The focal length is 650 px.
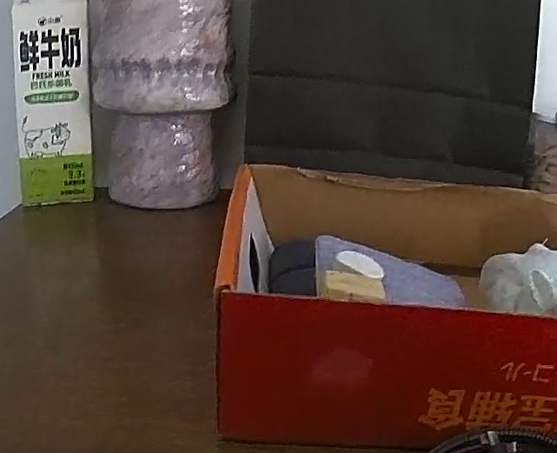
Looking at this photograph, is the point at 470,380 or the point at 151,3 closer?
the point at 470,380

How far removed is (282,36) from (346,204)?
0.183 m

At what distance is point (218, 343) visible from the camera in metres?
0.252

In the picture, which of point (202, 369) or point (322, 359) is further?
point (202, 369)

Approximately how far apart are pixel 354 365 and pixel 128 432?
0.106 metres

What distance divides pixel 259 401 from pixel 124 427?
0.066m

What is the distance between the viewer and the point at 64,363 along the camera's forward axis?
0.327 meters

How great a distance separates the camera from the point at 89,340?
35.5 centimetres

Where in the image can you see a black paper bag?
(396,32)

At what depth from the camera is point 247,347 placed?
251 mm

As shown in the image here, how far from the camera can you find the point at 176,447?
0.265 metres

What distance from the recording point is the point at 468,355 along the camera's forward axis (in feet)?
0.821

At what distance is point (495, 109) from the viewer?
1.830ft

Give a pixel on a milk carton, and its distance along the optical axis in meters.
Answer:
(55, 93), 0.588 meters

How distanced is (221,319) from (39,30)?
17.31 inches

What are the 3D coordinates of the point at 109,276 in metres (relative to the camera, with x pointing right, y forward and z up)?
(-0.118, 0.445, -0.033)

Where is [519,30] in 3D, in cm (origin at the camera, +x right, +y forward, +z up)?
(21.1, 53.3, 18.2)

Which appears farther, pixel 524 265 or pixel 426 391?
pixel 524 265

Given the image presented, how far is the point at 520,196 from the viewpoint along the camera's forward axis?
463mm
